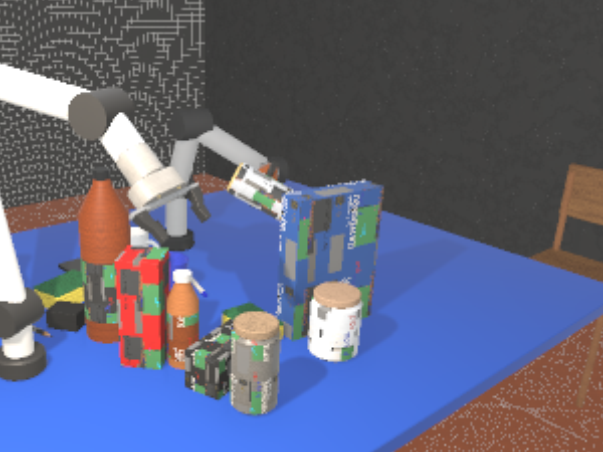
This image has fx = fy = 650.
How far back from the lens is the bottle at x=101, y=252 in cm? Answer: 108.3
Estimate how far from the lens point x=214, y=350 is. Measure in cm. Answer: 100.6
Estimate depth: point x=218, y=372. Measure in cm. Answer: 98.2
